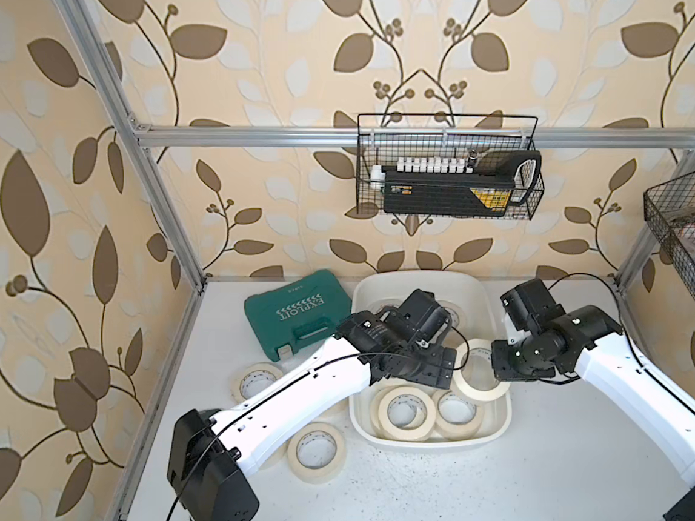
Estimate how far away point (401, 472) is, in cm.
89.6
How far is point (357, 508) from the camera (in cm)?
85.4
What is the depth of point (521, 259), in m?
1.213
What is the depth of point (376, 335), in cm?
54.1
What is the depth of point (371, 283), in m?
1.113
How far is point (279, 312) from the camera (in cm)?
109.8
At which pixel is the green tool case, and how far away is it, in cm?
(286, 317), 108.5 cm
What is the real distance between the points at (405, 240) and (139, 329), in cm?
67.1
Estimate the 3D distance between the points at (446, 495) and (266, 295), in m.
0.638
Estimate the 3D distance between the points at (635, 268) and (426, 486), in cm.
82.8
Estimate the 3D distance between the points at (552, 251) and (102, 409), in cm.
111.8
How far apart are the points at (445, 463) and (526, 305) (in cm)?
41.6
